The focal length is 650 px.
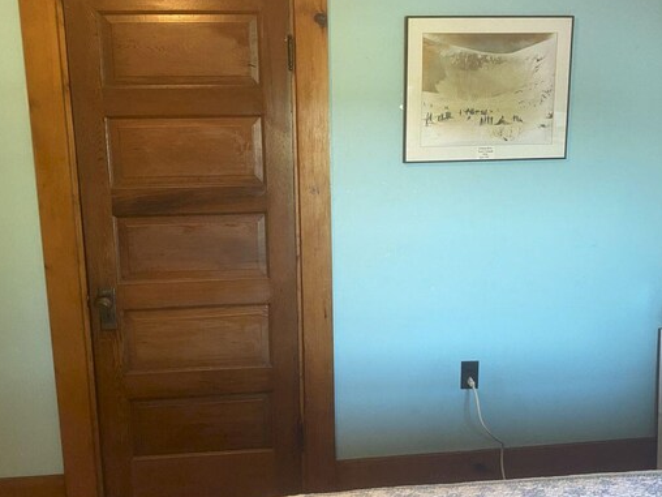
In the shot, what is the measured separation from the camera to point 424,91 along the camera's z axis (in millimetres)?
2233

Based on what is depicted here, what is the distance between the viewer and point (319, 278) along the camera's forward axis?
231 cm

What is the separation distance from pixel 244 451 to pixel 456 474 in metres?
0.83

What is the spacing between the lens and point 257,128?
2.23 m

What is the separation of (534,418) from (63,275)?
184 cm

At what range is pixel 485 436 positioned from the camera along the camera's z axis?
8.26 ft

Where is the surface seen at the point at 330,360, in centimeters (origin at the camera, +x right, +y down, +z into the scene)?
(0, 41, 237)

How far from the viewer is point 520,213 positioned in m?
2.37

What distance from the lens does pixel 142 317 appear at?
2299 mm

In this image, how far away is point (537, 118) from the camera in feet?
7.54

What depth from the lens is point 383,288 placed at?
2.36 m

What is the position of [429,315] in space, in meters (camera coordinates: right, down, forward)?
(0.37, 0.25, 2.40)

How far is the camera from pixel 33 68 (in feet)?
6.83

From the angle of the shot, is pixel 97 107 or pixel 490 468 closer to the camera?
pixel 97 107

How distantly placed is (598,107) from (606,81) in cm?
9

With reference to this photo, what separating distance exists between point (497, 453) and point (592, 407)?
421 mm

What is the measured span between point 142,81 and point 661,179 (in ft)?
6.23

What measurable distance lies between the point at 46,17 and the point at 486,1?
146 cm

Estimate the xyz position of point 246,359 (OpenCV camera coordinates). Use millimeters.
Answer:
(-309, 407, 2365)
